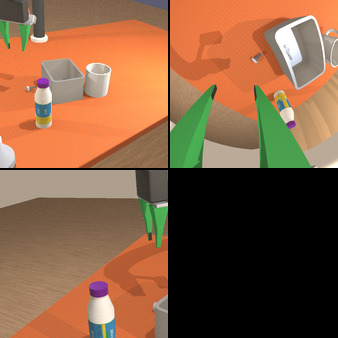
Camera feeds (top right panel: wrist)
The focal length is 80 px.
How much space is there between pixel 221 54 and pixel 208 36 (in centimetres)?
6.6

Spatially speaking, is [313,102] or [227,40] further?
[313,102]

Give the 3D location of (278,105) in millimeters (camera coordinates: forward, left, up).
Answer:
(254, -84, -71)

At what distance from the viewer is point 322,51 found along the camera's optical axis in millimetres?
127

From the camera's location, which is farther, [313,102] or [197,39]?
[313,102]

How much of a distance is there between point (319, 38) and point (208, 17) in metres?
0.27

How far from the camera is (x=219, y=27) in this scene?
0.501ft

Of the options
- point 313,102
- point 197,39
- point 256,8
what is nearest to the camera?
point 256,8

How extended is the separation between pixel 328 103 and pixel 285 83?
22.50 inches

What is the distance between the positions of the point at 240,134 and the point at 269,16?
8.599 feet

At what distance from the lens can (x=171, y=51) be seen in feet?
0.49

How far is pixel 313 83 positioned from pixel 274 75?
0.673ft

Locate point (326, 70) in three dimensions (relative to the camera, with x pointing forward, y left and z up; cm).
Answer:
(25.8, -34.3, 5.9)

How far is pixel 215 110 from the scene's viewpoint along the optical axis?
1.29m

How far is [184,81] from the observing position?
2.881 feet

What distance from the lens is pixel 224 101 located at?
0.30m

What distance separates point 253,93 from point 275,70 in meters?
0.12

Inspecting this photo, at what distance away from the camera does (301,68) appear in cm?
21.6

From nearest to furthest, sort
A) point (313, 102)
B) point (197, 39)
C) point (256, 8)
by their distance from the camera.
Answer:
point (256, 8), point (197, 39), point (313, 102)

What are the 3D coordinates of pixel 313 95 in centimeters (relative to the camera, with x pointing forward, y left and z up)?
(60.8, -57.2, -11.3)

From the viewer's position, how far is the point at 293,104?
361mm

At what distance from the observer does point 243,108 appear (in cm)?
33.9
